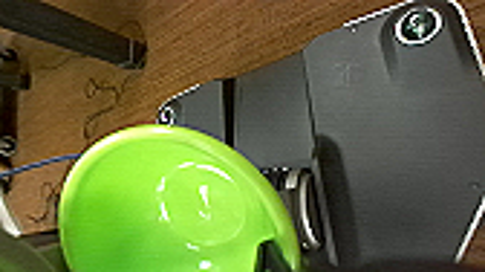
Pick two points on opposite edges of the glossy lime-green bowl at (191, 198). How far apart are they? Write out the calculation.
True size ~ 11.8 cm
Edge pixels: (62, 198), (278, 198)
Apparent size = 278 - 62 = 216 px
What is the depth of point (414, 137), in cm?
37.1
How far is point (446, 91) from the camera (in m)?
0.358
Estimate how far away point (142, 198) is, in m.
0.158
